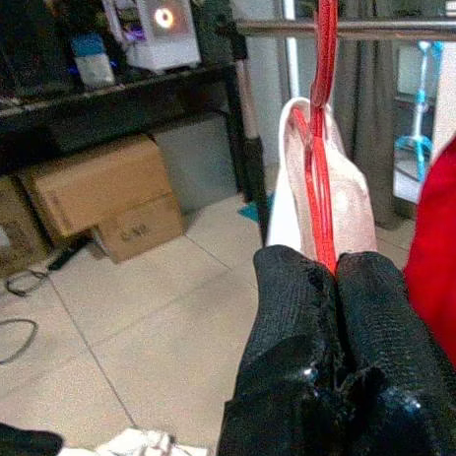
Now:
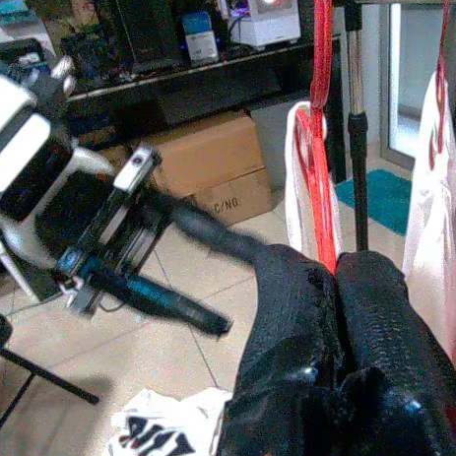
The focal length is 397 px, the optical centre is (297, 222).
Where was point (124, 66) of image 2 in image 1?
[4, 90]
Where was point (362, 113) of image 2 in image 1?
[260, 137]
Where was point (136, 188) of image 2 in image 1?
moved
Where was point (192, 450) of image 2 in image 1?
out of view
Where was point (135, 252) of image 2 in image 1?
moved
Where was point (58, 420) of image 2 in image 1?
out of view
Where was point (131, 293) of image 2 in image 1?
moved
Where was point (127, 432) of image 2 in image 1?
out of view
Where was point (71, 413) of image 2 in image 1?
out of view
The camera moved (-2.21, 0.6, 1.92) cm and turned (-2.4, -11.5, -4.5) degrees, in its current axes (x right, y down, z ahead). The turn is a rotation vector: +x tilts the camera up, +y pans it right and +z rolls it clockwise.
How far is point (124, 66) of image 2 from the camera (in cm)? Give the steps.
Match in image 1: (4, 90)
Lens distortion: small
With the camera's turn undone = (4, 90) rotated by (2.4, 11.5, 4.5) degrees = (119, 70)
Disparity in x = 119 - 124 = -5 px, too small to triangulate
Depth ≈ 130.1 cm
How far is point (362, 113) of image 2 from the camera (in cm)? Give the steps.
Match in image 1: (260, 137)
Lens distortion: small
With the camera's turn undone = (260, 137) rotated by (2.4, 11.5, 4.5) degrees = (347, 120)
Disparity in x = 347 - 362 = -15 px
Pixels from centre = 347 - 297 = 50 px
Depth = (focal length · move right - pixels from centre · move ahead) / disparity = (397 · (-2.21) - 50 · 1.92) / (-15) = (-877.37 - 96) / (-15) = -973.37 / (-15) = 64.9 cm
